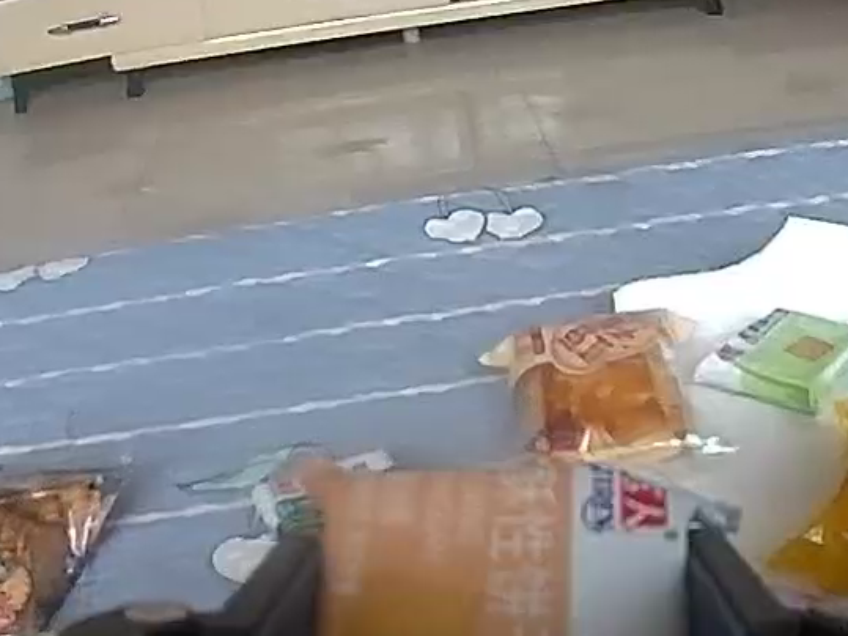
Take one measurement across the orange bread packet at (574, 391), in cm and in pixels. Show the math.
Actual size ≈ 6.2 cm
Opposite edges: (516, 399), (678, 377)
Size in pixels = √((678 − 516)² + (399 − 377)²) = 163 px
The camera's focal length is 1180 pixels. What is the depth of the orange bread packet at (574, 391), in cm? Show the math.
Depth = focal length × actual size / size in pixels = 1180 × 6.2 / 163 = 44.9 cm
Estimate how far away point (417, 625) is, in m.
0.125
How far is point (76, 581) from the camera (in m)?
0.409
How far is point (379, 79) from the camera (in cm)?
246.5
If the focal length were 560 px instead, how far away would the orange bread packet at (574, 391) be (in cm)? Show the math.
Depth = focal length × actual size / size in pixels = 560 × 6.2 / 163 = 21.3 cm
